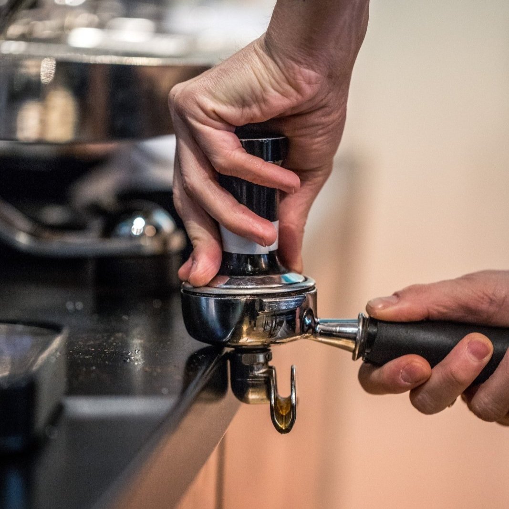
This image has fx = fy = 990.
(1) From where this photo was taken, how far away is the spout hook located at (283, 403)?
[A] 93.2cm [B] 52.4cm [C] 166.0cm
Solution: B
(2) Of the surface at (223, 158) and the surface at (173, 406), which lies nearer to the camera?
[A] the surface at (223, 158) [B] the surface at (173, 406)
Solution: B
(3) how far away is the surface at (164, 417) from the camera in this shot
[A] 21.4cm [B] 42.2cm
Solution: B
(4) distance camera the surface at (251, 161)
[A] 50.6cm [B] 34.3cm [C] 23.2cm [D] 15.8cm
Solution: A
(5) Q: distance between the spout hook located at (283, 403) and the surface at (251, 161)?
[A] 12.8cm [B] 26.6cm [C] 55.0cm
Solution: A
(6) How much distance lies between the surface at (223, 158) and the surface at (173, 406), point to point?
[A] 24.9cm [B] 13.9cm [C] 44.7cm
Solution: B
